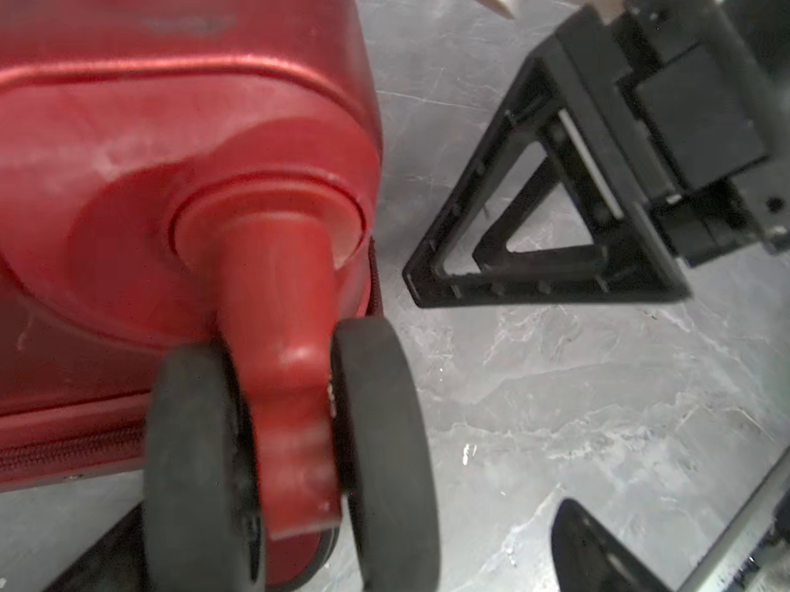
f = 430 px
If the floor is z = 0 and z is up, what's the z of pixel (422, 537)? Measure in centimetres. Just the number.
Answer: 20.7
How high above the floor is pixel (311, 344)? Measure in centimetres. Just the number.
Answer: 21.5
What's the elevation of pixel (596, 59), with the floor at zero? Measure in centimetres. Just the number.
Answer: 21.3
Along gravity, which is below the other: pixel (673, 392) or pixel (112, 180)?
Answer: pixel (673, 392)
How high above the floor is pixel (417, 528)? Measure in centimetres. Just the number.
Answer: 20.8
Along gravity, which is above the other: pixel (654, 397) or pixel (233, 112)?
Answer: pixel (233, 112)
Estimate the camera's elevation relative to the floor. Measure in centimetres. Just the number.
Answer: 28.7
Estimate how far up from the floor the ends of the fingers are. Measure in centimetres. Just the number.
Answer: 18.0
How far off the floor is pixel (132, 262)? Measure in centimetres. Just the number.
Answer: 20.8
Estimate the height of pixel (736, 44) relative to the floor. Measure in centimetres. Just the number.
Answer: 22.6
